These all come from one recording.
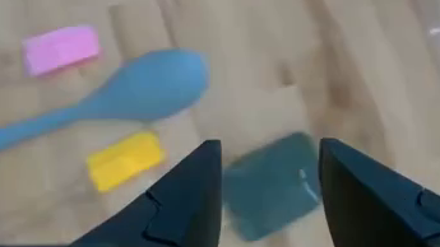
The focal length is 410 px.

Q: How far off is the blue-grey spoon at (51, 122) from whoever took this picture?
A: around 34.3 cm
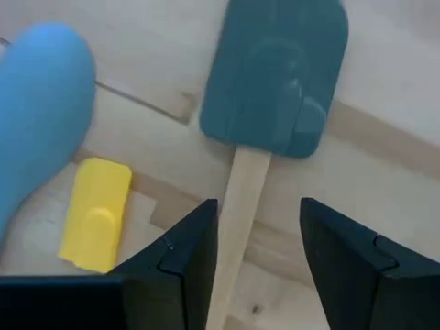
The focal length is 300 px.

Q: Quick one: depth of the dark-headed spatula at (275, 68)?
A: around 14.2 cm
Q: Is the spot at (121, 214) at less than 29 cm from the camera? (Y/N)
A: Y
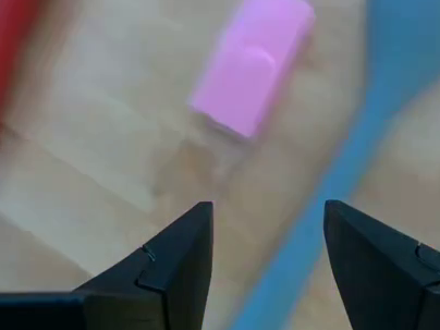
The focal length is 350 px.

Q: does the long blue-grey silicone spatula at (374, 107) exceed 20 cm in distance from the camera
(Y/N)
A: N
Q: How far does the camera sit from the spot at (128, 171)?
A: around 17.5 cm
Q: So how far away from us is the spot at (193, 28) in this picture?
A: around 15.6 cm
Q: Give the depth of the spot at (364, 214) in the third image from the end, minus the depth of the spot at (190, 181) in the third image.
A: -8.6 cm
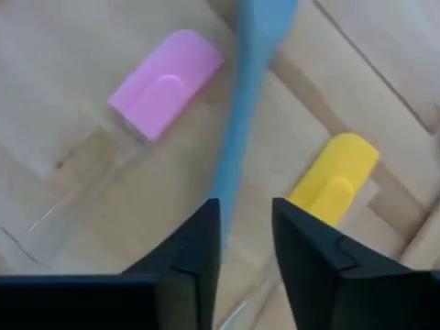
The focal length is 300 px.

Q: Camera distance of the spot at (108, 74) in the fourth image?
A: around 15.8 cm
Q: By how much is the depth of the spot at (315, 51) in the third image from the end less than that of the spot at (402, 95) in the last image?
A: 3.2 cm
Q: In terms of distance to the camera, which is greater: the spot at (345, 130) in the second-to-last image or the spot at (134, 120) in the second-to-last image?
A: the spot at (134, 120) in the second-to-last image
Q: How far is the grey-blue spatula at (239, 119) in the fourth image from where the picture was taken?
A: around 16.3 cm
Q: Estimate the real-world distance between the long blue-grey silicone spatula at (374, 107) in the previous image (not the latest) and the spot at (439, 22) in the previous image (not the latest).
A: around 3.7 cm
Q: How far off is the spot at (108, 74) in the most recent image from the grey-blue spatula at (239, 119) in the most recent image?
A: around 7.3 cm
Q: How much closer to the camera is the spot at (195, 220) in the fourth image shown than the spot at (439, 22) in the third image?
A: 3.7 cm
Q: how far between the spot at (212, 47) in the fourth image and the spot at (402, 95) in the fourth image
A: around 11.2 cm
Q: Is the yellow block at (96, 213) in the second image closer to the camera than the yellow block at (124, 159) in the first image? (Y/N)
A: Y
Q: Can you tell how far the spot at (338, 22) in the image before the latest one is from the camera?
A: around 13.8 cm
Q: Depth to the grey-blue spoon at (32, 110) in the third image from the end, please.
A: around 15.8 cm
